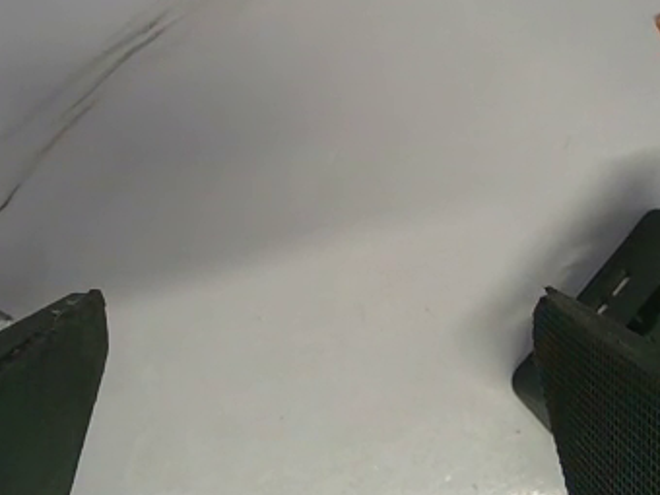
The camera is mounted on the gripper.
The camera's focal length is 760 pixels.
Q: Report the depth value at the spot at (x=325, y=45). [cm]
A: 24 centimetres.
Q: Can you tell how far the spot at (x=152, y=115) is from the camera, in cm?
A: 22 centimetres.
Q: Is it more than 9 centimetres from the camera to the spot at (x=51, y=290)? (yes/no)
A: Yes.
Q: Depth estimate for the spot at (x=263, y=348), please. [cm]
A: 23 centimetres.
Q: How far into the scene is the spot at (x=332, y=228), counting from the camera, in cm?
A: 23 centimetres.
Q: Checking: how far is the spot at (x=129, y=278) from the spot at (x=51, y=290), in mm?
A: 21 millimetres.
